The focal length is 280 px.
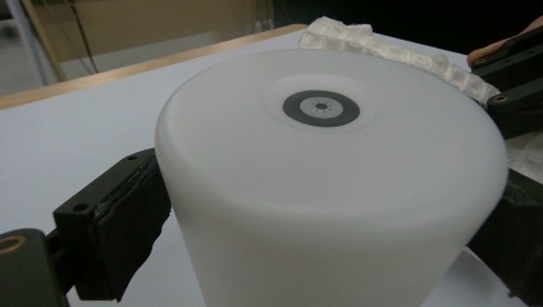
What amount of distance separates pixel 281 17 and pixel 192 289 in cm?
151.6

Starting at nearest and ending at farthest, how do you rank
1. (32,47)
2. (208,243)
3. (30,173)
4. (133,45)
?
(208,243) < (30,173) < (32,47) < (133,45)

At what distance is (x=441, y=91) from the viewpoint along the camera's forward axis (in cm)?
7.1

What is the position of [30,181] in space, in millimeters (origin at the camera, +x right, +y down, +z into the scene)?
(-190, 22, 217)

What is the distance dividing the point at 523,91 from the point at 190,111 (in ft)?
0.482

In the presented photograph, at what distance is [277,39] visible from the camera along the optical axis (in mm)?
499

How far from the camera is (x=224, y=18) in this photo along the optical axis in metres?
1.683

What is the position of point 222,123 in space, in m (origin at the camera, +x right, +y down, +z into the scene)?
(-0.011, -0.007, 0.062)

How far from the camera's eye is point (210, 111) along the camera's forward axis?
0.065m

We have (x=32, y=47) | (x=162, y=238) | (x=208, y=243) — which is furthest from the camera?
(x=32, y=47)

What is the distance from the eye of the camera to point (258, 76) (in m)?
0.078

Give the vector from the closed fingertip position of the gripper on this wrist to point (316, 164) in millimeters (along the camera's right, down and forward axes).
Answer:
(-1, -5, -61)

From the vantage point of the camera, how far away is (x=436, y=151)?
0.180 feet

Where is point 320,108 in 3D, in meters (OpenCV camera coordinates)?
(0.012, -0.011, 0.067)

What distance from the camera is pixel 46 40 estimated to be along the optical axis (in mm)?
1220

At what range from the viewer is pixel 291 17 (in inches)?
53.78

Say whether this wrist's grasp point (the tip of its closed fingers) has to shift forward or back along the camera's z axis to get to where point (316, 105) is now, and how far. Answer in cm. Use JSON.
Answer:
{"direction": "back", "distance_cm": 4.6}

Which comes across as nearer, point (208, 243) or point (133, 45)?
point (208, 243)

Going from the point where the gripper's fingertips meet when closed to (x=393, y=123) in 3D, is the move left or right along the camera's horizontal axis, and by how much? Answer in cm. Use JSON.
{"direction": "right", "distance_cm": 1.8}

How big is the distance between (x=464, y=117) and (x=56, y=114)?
35.7cm

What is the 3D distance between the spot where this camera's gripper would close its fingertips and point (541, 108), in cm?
11.2

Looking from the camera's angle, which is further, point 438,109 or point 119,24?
point 119,24

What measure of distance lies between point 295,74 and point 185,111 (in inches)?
1.30

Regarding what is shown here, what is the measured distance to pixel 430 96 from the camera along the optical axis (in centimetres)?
6.9

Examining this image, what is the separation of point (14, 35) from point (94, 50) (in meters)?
2.008

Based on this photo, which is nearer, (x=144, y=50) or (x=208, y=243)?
(x=208, y=243)

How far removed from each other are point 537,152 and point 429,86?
109 mm
